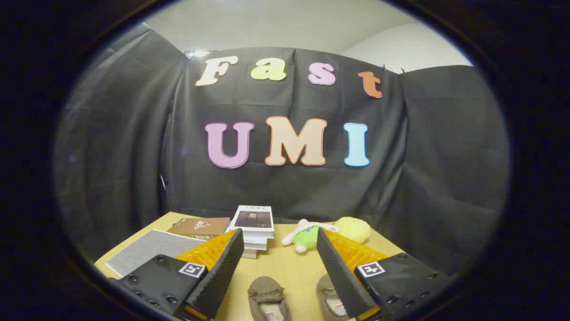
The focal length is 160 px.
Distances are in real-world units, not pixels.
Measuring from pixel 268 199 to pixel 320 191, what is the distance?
0.334 meters

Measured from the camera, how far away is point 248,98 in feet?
2.976

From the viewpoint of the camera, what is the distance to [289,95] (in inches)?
36.39

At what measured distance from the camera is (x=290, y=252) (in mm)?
507

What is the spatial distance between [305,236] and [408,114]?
4.185 feet

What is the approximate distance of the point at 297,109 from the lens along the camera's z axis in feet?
3.068

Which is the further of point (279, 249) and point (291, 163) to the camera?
point (291, 163)

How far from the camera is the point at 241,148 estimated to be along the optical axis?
921 millimetres

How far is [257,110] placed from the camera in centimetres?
91.6

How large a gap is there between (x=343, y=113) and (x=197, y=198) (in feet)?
3.838

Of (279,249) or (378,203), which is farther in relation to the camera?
(378,203)

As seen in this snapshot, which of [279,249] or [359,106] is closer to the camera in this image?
[279,249]

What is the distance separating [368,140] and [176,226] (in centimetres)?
126.6

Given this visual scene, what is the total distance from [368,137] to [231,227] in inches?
40.14

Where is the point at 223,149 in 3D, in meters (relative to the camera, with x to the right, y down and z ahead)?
(-0.377, -0.080, 0.911)

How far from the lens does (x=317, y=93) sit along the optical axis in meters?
0.940

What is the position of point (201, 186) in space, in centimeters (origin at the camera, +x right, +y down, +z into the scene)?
(-54.0, 18.5, 90.0)

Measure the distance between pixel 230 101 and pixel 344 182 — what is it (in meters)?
0.948

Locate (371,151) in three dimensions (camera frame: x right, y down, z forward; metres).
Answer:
(0.601, -0.079, 0.972)

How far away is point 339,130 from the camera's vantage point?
37.71 inches

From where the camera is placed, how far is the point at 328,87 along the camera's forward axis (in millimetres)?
946
